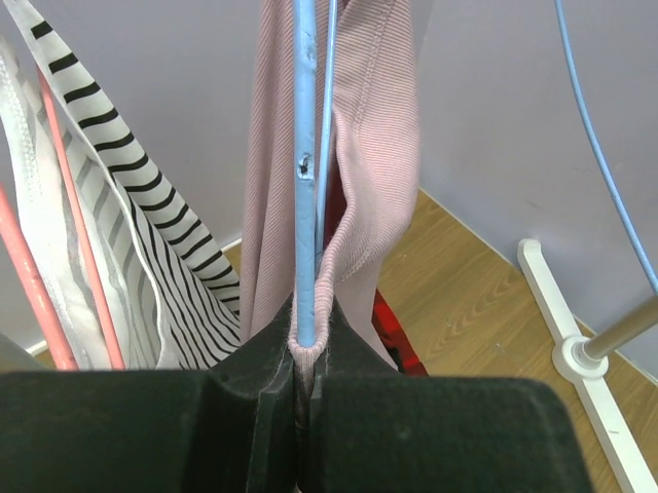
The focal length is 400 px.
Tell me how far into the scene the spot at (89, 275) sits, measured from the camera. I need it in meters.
about 0.214 m
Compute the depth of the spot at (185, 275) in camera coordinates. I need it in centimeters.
about 33.4 cm
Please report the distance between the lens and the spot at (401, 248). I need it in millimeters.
about 609 mm
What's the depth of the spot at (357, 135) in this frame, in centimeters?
about 15.9 cm
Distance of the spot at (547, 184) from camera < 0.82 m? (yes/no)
yes
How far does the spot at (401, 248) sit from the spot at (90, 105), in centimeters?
about 45.1 cm
